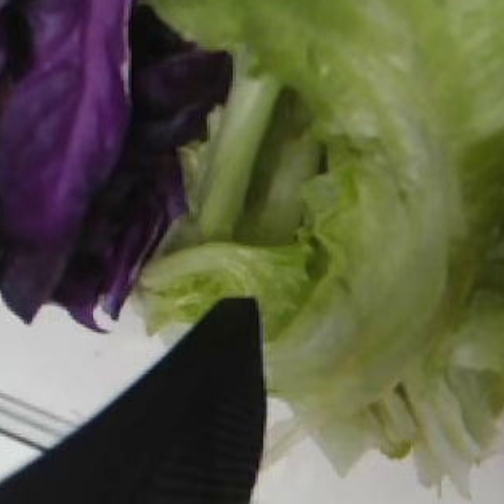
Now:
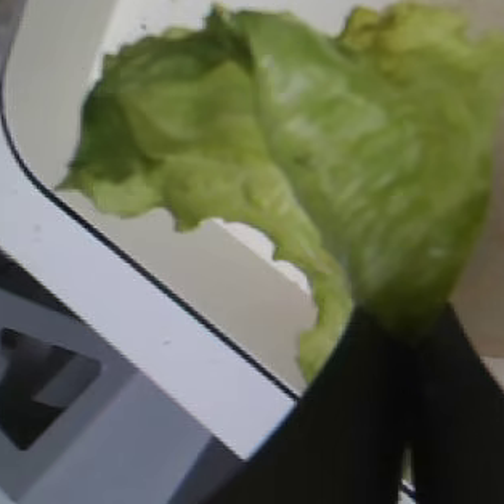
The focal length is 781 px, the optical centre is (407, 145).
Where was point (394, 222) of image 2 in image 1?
moved
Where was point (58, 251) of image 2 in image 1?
out of view
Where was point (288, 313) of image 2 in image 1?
out of view
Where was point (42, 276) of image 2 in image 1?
out of view
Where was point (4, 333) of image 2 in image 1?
out of view
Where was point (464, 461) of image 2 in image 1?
on the gripper
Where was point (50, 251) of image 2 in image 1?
out of view
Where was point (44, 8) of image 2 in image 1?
out of view
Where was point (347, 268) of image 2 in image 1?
moved
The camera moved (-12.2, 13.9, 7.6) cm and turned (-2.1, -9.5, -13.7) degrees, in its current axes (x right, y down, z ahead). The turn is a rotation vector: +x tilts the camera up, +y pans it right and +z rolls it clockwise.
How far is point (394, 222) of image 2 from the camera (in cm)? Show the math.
Same point in image 1: it moved, so can't triangulate
Depth by eye ≈ 10.6 cm
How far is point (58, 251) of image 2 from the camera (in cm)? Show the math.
Same point in image 1: out of view, so can't triangulate
Depth by eye ≈ 26.9 cm
